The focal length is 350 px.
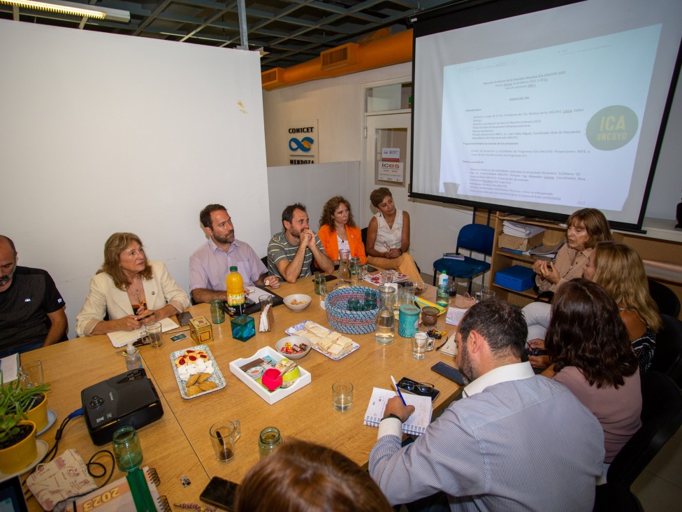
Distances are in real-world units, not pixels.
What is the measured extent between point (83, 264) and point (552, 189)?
173 inches

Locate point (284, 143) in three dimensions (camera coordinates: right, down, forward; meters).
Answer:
(-1.32, -2.62, 8.15)

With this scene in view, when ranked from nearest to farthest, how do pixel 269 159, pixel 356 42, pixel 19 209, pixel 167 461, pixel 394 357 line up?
pixel 167 461
pixel 394 357
pixel 19 209
pixel 356 42
pixel 269 159

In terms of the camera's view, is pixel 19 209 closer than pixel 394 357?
No

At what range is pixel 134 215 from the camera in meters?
3.26

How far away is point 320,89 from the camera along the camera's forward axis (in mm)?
6728

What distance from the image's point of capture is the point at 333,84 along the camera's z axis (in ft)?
21.1

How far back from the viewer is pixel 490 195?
3.80 metres

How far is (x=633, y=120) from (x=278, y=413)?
343 centimetres

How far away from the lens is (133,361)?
5.83 ft

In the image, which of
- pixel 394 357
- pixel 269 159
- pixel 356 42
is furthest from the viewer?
pixel 269 159

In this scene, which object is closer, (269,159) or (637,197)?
(637,197)

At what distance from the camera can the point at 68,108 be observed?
282 centimetres

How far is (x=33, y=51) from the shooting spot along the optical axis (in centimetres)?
262

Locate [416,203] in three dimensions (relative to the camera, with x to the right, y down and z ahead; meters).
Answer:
(1.19, -0.84, 5.60)

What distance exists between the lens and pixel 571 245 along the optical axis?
3002mm

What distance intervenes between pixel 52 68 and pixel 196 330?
2.52m

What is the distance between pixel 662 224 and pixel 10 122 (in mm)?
5419

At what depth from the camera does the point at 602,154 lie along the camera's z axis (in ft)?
10.0

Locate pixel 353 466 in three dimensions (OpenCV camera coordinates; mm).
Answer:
(26, 425, 708)

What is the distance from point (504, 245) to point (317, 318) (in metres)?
2.78

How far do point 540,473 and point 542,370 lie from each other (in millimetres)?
1219
